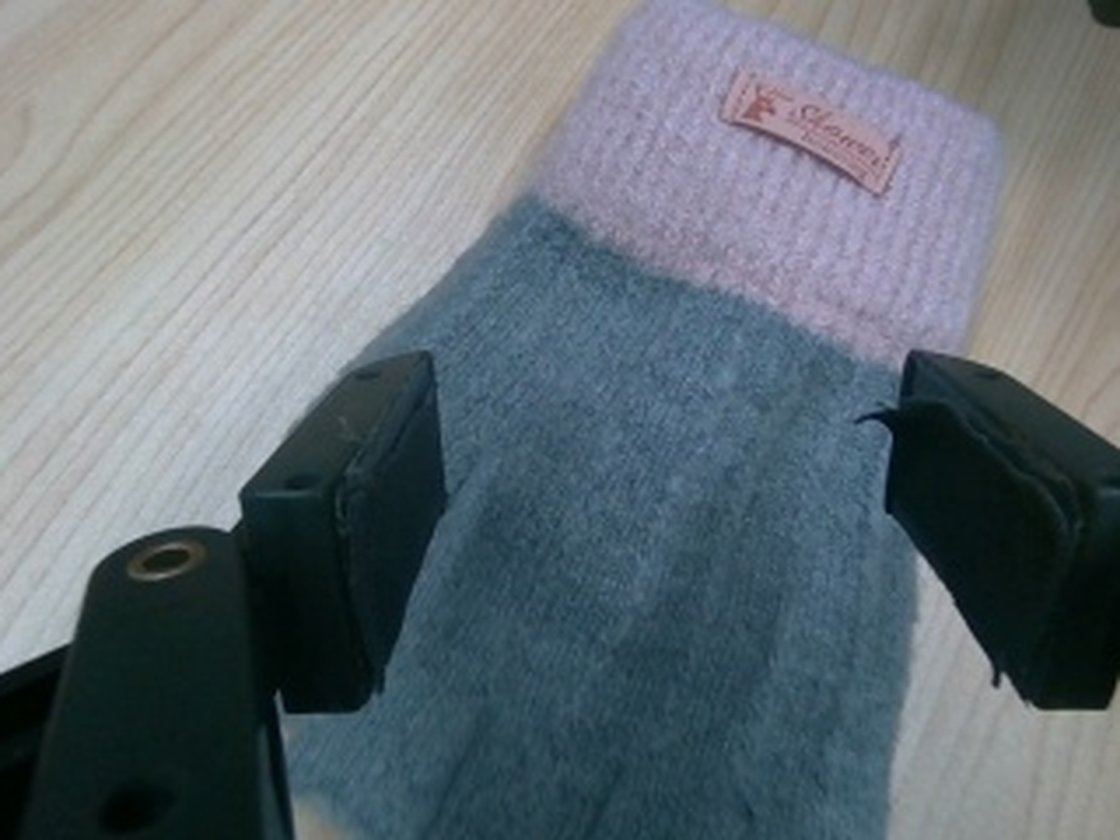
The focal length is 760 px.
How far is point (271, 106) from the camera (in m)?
0.168
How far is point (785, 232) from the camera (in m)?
0.128
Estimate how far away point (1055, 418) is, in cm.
8.2
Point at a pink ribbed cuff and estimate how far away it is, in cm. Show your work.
Position in the image: (691, 190)
Edge pixels: (587, 93), (981, 259)
Apparent size = sqrt((981 - 587)^2 + (259 - 93)^2) = 428 px
Real size ≈ 7.7 cm
Depth = focal length * real size / apparent size = 760 * 7.7 / 428 = 13.7 cm
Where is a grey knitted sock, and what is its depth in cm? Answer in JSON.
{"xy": [649, 666], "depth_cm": 11.5}
